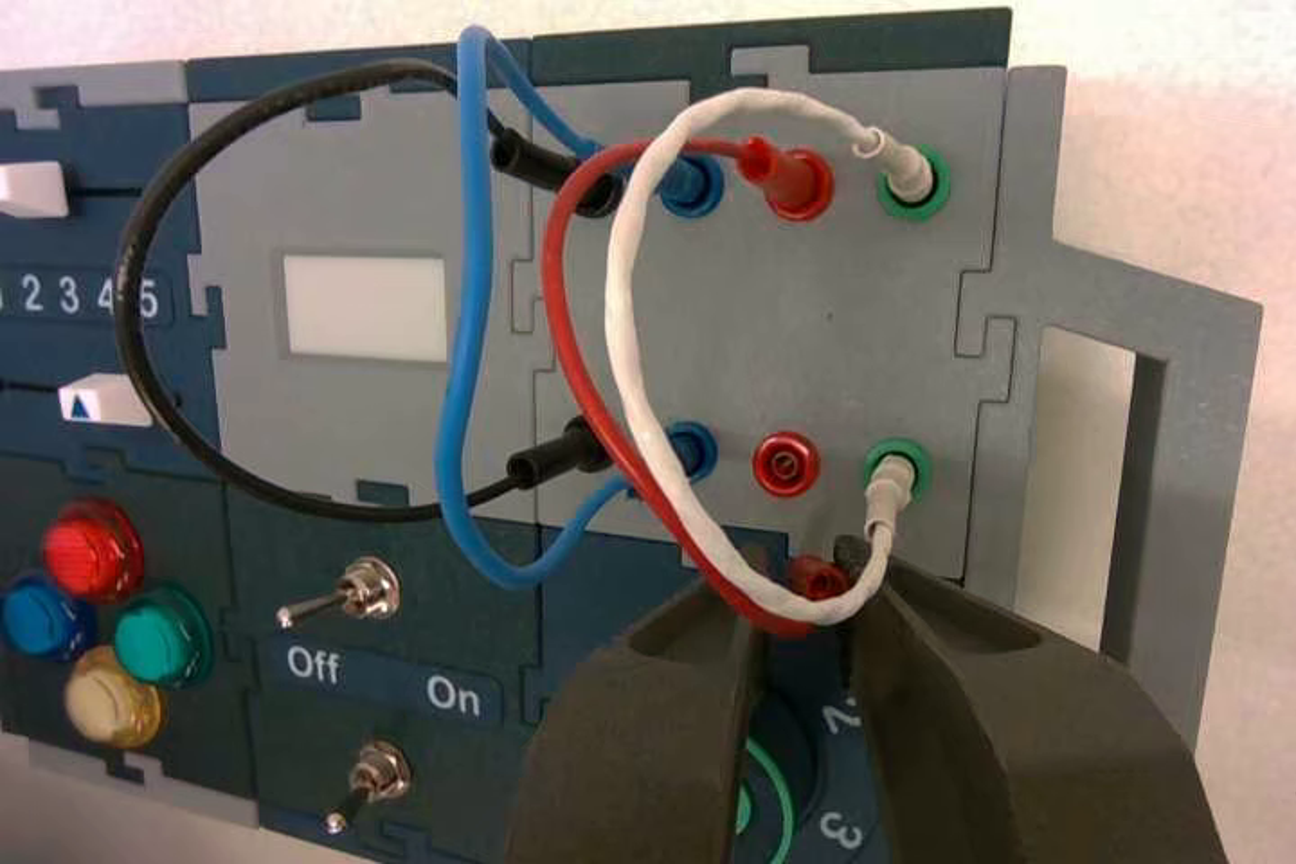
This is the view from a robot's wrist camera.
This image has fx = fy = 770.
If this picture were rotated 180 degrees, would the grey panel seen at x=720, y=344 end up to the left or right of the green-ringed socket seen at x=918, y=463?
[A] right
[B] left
[A] right
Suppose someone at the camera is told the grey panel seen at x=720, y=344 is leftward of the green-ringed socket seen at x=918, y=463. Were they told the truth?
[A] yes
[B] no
[A] yes
